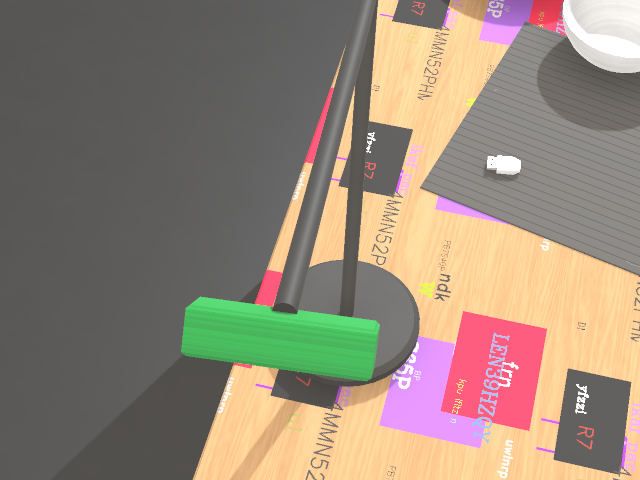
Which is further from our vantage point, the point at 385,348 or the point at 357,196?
the point at 385,348

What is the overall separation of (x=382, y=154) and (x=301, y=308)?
206 millimetres

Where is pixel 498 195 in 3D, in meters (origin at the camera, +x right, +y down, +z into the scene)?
(0.165, -0.041, 1.167)

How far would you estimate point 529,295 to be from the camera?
43.27 inches

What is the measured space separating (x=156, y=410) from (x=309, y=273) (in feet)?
2.509

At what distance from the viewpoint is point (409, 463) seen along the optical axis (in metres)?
0.998

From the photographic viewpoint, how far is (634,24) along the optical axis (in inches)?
51.22

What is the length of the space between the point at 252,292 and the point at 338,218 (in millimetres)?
782

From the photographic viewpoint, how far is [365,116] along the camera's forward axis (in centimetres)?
92.4

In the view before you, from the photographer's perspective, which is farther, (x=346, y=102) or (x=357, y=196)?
(x=357, y=196)

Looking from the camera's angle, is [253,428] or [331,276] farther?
[331,276]

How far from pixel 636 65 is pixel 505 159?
166 mm

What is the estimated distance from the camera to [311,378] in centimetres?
103.8

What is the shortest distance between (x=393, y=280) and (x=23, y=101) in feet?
4.090

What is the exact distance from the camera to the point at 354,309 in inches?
41.98

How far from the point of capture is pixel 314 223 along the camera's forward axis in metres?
0.645

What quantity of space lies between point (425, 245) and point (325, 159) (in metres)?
0.455

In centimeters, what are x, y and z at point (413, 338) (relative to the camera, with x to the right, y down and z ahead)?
(7.8, 8.2, 105.2)

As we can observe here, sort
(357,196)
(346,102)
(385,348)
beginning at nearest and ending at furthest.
1. (346,102)
2. (357,196)
3. (385,348)

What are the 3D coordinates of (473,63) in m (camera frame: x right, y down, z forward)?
(0.155, -0.178, 1.276)

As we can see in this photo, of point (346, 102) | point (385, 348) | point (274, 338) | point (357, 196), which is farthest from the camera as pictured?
point (385, 348)

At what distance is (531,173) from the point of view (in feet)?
3.885

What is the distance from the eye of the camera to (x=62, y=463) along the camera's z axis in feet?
5.697
